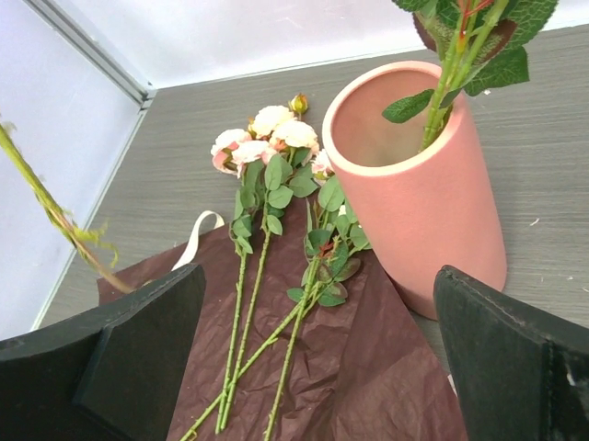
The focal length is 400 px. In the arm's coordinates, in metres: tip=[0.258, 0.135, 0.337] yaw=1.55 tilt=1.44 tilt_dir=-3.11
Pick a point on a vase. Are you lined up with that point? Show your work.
Vase: at (419, 195)
Where the gripper would land if lowered straight down: (425, 377)
Error right in the picture ≈ 0.034 m
Error up in the picture ≈ 0.074 m
Picture right, in the arm's axes = (cos(yaw), sin(yaw)) = (cos(1.55), sin(1.55)) = (0.021, 1.000)
Picture up, in the arm's axes = (-sin(yaw), cos(yaw)) = (-1.000, 0.021)
Move = error right × picture right + error up × picture up = 0.034 × (0.021, 1.000) + 0.074 × (-1.000, 0.021) = (-0.073, 0.036) m
Target = tip + move = (0.258, 0.135) + (-0.073, 0.036) = (0.185, 0.171) m
Distance to move = √((-0.073)² + 0.036²) = 0.081 m
Lined up (within 0.02 m)? 0.081 ≥ 0.02, so no
